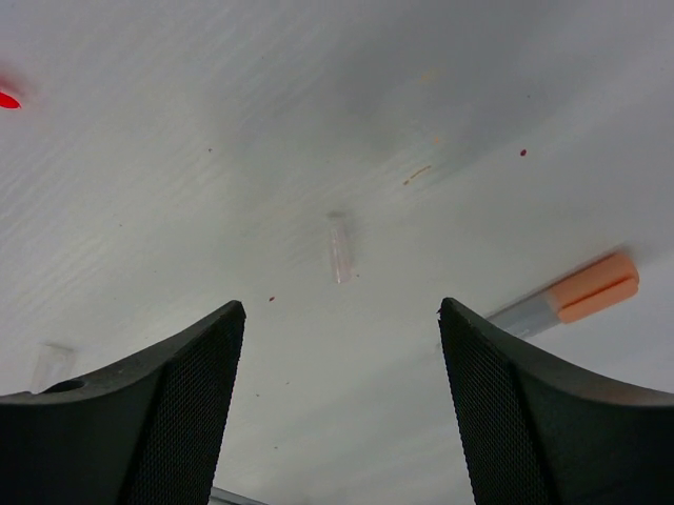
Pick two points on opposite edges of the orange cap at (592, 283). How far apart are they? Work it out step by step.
Real size ≈ 2.3 cm
Endpoints: (585, 270), (604, 307)
Size in the image = √((604 − 585)² + (307 − 270)²) = 42 px
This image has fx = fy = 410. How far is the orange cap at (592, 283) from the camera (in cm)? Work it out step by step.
Depth = focal length × real size / size in the image = 410 × 2.3 / 42 = 22.5 cm
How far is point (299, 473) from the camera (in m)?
0.380
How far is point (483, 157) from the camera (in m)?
0.169
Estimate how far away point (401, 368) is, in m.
0.272
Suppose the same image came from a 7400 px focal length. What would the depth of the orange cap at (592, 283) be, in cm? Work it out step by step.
Depth = focal length × real size / size in the image = 7400 × 2.3 / 42 = 405.2 cm
